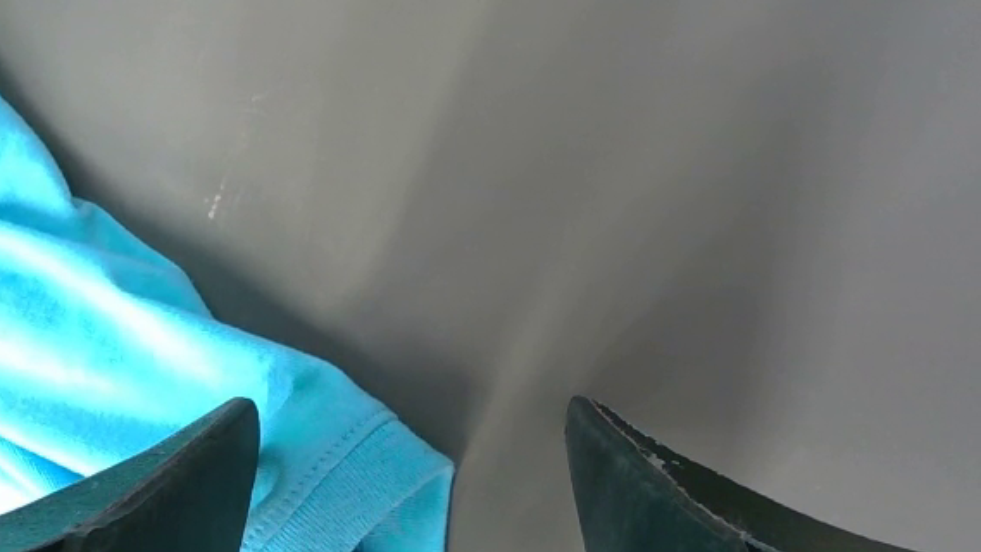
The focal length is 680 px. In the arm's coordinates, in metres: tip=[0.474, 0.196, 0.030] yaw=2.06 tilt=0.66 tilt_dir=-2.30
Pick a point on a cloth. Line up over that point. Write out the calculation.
Cloth: at (47, 347)
Spot straight below the gripper: (425, 393)
Offset right in the picture ≈ -0.087 m
Offset up in the picture ≈ 0.010 m
Picture right, in the arm's axes = (cos(yaw), sin(yaw)) = (cos(2.06), sin(2.06)) = (-0.470, 0.883)
Picture up, in the arm's axes = (-sin(yaw), cos(yaw)) = (-0.883, -0.470)
Move = offset right · picture right + offset up · picture up = -0.087 · (-0.470, 0.883) + 0.010 · (-0.883, -0.470) = (0.032, -0.082) m
Goal = tip + move = (0.474, 0.196) + (0.032, -0.082) = (0.506, 0.114) m
Distance to move = √(0.032² + (-0.082)²) = 0.088 m
Lined up before the move (within 0.02 m)? 0.088 ≥ 0.02, so no
